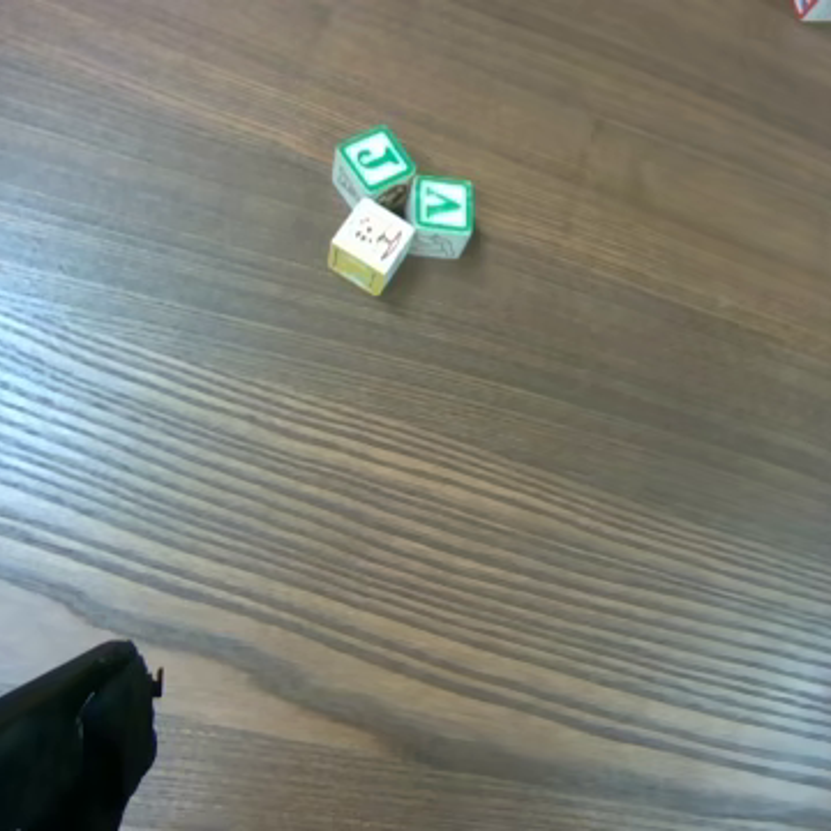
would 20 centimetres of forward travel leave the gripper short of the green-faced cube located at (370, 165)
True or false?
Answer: true
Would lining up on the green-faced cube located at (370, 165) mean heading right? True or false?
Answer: false
